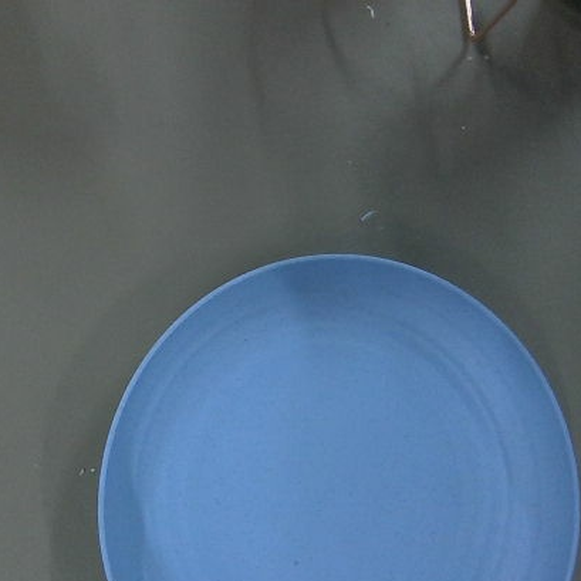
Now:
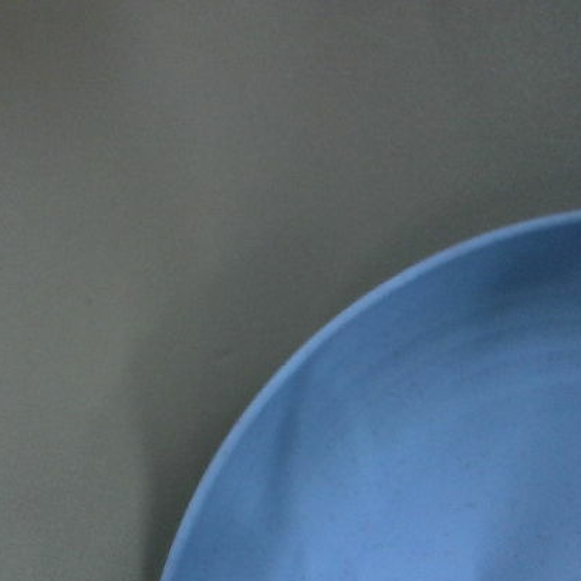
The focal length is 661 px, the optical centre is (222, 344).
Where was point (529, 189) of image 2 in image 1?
[308, 243]
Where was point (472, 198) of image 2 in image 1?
[279, 245]
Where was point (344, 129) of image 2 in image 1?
[217, 203]
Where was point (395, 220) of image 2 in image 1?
[240, 252]
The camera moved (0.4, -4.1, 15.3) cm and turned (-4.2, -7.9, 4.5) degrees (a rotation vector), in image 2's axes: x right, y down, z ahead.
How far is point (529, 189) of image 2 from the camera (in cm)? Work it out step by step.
In image 1: (308, 243)
Lens distortion: small
With the camera's turn undone = (308, 243) rotated by (4.2, 7.9, -4.5) degrees = (394, 179)
Disparity in x = 394 − 529 = -135 px
Pixels from centre = 394 − 222 = 172 px
Depth = (focal length × move right − pixels from centre × move ahead) ÷ disparity = (661 × 0.4 − 172 × 15.3) ÷ (-135) = (264.4 − 2631.6) ÷ (-135) = -2367.2 ÷ (-135) = 17.5 cm
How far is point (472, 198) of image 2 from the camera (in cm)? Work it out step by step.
In image 1: (279, 245)
Lens distortion: small
With the camera's turn undone = (279, 245) rotated by (4.2, 7.9, -4.5) degrees = (364, 184)
Disparity in x = 364 − 472 = -108 px
Pixels from centre = 364 − 222 = 142 px
Depth = (focal length × move right − pixels from centre × move ahead) ÷ disparity = (661 × 0.4 − 142 × 15.3) ÷ (-108) = (264.4 − 2172.6) ÷ (-108) = -1908.2 ÷ (-108) = 17.7 cm
